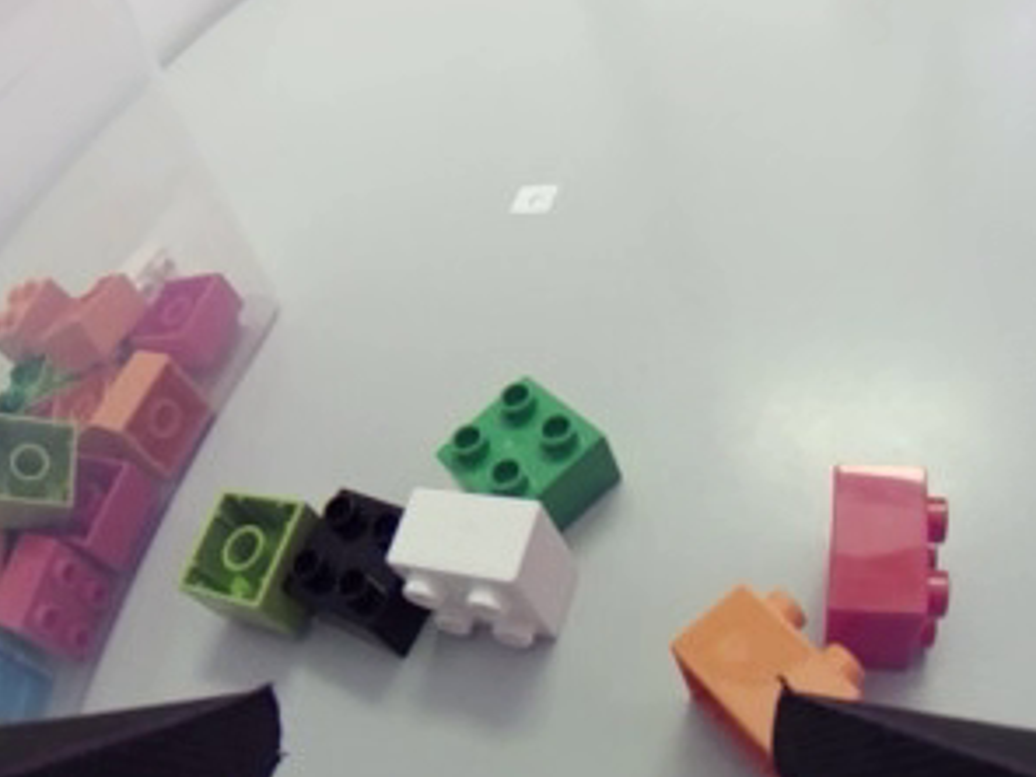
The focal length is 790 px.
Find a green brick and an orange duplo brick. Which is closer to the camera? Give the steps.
Green brick: at (530, 453), depth ≈ 19.0 cm
Orange duplo brick: at (747, 652), depth ≈ 13.6 cm
Depths: 13.6 < 19.0
Answer: orange duplo brick
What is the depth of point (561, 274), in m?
0.249
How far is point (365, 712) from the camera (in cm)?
19.0
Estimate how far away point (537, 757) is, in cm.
17.0
